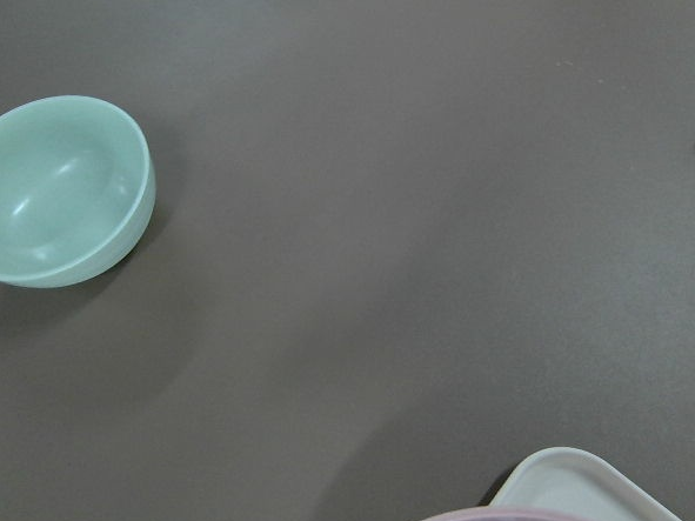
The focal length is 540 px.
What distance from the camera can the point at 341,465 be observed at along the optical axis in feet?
1.002

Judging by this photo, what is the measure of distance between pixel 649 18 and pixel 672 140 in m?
0.119

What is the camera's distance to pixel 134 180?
0.369 metres

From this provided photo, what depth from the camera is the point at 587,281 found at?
0.342 meters

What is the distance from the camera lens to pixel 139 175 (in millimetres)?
359

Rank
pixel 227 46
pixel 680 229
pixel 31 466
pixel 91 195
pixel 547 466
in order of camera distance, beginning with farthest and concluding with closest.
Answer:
pixel 227 46 → pixel 91 195 → pixel 680 229 → pixel 31 466 → pixel 547 466

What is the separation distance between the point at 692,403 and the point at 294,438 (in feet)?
0.740

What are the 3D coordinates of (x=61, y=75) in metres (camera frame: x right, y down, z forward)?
(-0.237, -0.153, 0.446)

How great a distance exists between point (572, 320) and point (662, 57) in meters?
0.230

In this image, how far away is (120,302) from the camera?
0.356 metres

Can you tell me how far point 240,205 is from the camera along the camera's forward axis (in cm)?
38.2

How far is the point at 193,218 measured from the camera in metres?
0.380

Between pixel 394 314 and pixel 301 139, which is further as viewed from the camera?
pixel 301 139

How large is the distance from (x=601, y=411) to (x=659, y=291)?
0.283ft

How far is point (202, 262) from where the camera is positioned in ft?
1.196

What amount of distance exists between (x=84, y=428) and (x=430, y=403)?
207mm

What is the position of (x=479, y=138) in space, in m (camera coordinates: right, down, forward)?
(0.095, -0.088, 0.393)

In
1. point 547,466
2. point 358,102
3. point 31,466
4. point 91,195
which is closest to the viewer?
point 547,466

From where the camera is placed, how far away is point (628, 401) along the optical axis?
1.019ft

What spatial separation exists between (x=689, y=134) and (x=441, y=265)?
202 mm

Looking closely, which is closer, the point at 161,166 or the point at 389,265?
the point at 389,265

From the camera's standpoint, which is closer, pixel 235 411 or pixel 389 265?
pixel 235 411

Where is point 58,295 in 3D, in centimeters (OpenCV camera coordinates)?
(-19.4, 2.4, 36.1)
